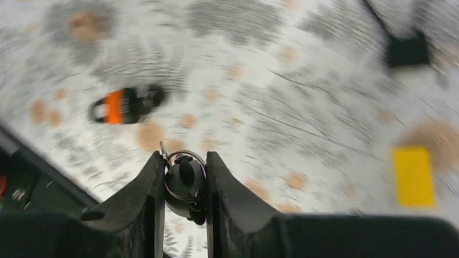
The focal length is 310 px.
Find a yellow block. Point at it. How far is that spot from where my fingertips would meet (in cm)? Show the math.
Where the fingertips would meet: at (186, 158), depth ≈ 14.9 cm
Yellow block: at (411, 162), depth ≈ 25.9 cm
Ahead = object depth - fingertip depth = 25.9 - 14.9 = 11.0 cm
Right of the fingertips ≈ 19.2 cm
Down from the fingertips ≈ 1.8 cm
Total distance = √(ahead² + right² + down²) = √(11.0² + 19.2² + 1.8²) = 22.2 cm
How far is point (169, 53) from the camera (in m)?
0.39
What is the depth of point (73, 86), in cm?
45.6
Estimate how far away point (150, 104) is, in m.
0.38
